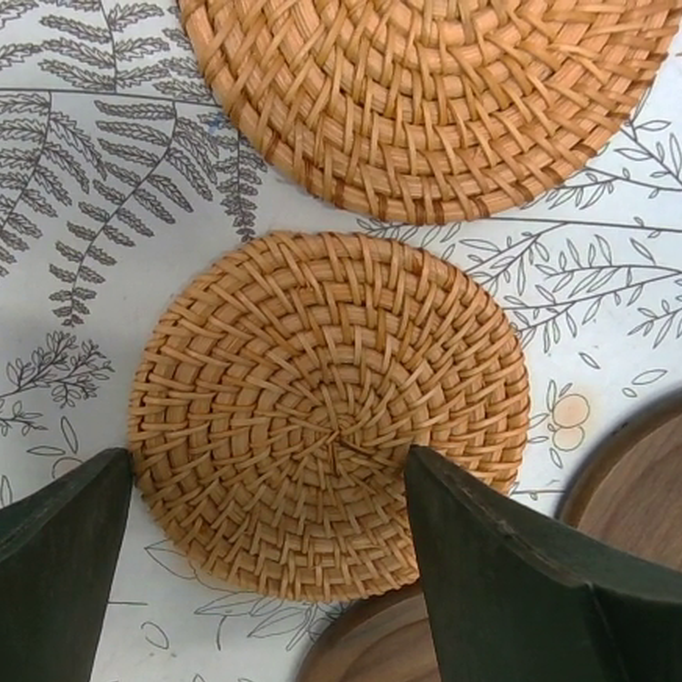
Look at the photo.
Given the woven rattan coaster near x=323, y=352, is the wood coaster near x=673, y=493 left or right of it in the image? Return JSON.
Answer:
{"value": "right"}
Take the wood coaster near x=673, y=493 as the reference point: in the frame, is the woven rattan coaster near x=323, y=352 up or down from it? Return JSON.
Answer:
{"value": "up"}
